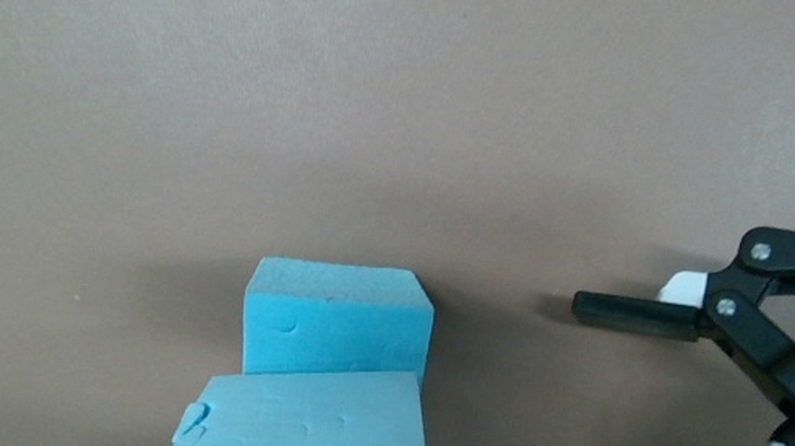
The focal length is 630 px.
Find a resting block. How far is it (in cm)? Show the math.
Location: (313, 315)
Edge pixels: (243, 315), (431, 324)
Size in the image = √((431 − 243)² + (324 − 315)²) = 188 px
Physical size ≈ 5.6 cm
Depth = focal length × physical size ÷ size in the image = 630 × 5.6 ÷ 188 = 18.8 cm
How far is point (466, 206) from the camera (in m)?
0.239
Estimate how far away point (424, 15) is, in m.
0.223
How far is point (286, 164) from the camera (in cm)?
23.4
